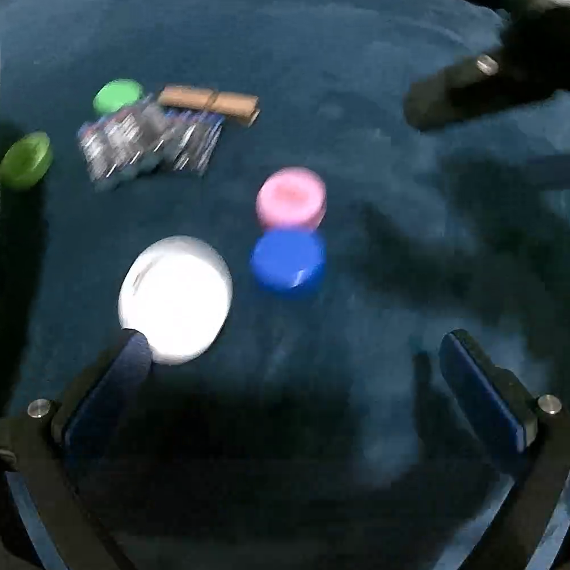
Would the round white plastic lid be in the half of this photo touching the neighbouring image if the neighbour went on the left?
yes

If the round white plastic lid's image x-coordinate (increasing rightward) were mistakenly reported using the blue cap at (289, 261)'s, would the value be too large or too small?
too large

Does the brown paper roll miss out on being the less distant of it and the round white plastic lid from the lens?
yes

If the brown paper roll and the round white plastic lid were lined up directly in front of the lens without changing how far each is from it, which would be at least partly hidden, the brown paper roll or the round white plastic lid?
the brown paper roll

